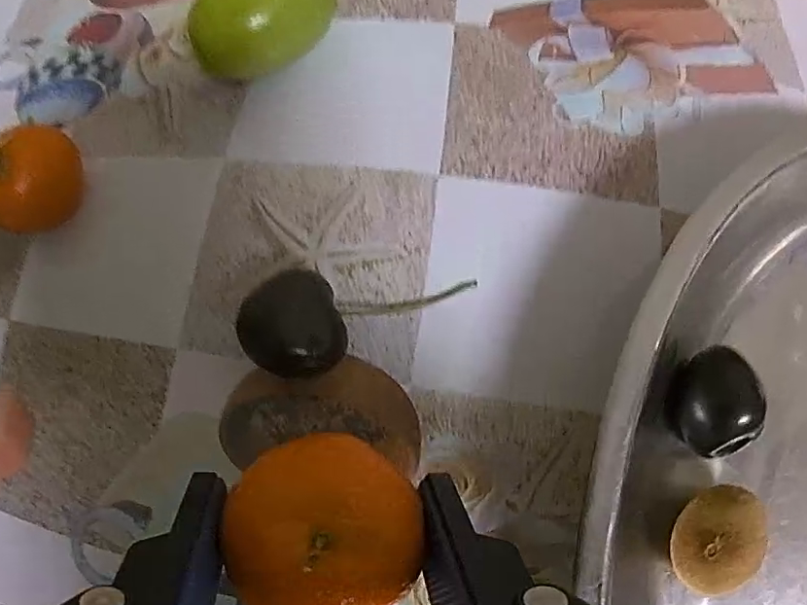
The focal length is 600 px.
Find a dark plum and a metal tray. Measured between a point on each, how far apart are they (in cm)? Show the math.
Dark plum: pixel (292, 323), depth ≈ 14.3 cm
Metal tray: pixel (805, 214), depth ≈ 12.5 cm
Gap across the image ≈ 14.9 cm
Depth gap = 14.3 − 12.5 = 1.8 cm
Distance = √(gap across the image² + depth gap²) = √(14.9² + 1.8²) = 15.0 cm
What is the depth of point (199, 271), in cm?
17.3
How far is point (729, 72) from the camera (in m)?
0.154
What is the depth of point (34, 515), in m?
0.163
